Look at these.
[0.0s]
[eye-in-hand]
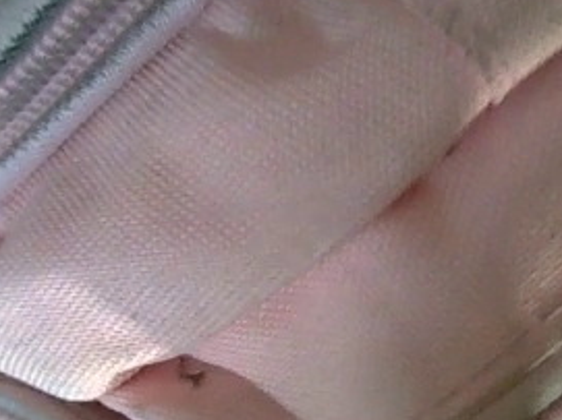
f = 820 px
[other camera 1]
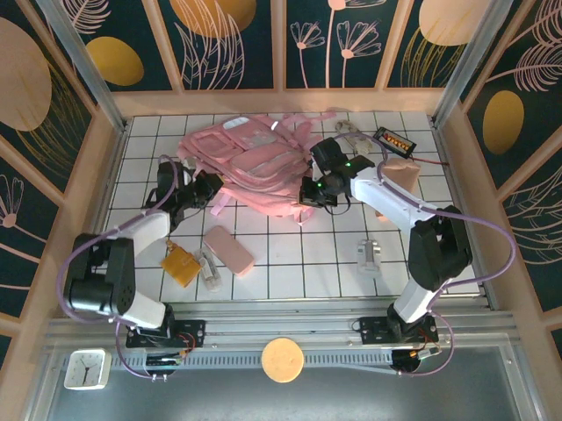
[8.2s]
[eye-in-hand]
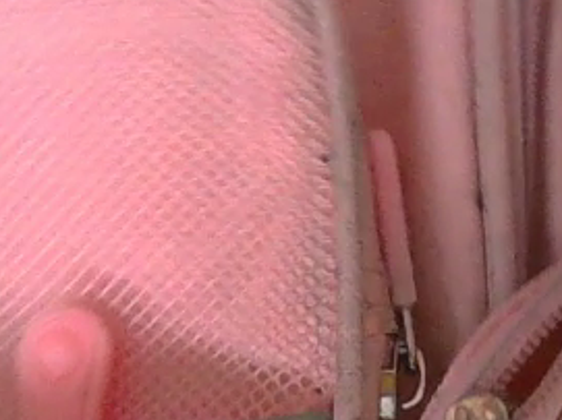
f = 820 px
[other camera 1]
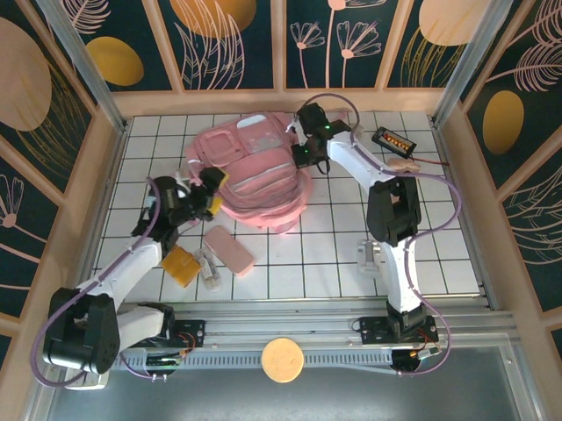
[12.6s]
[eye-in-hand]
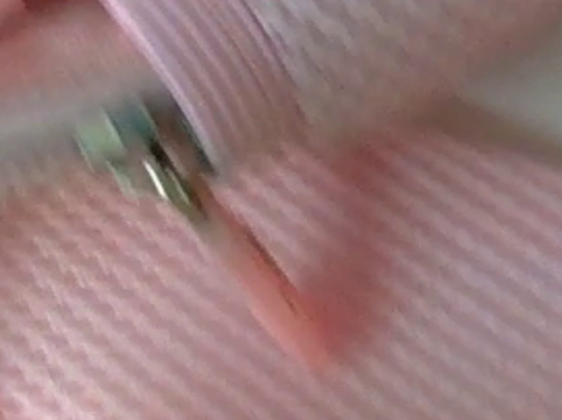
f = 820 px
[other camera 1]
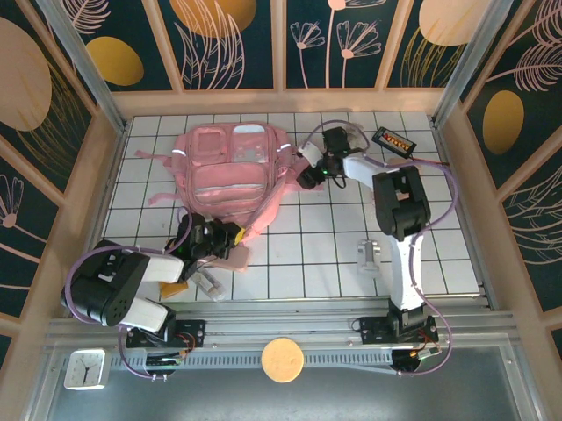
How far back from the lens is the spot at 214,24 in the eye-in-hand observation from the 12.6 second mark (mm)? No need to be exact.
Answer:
about 84 mm
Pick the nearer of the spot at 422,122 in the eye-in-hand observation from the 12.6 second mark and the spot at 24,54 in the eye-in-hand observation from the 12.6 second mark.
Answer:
the spot at 24,54 in the eye-in-hand observation from the 12.6 second mark
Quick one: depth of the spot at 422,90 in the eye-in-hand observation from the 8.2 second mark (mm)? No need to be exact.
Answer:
about 149 mm
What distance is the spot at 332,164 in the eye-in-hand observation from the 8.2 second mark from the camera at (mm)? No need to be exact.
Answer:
about 138 mm
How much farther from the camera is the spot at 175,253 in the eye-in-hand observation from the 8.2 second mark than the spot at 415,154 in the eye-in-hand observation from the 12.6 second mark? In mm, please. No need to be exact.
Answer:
24 mm
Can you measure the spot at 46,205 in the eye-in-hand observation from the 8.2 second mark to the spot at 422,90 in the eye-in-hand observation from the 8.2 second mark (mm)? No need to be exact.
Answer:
about 69 mm
